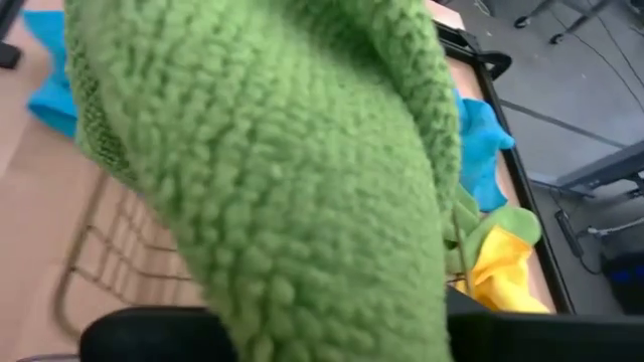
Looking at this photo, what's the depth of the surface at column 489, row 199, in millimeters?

520 mm.

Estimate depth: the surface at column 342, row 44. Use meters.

0.075 m.

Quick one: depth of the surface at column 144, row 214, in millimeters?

306 mm.

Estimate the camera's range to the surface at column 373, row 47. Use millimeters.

76 mm.

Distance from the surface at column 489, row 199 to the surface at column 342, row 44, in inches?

20.4 in.

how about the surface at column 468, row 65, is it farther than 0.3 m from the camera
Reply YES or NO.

YES.

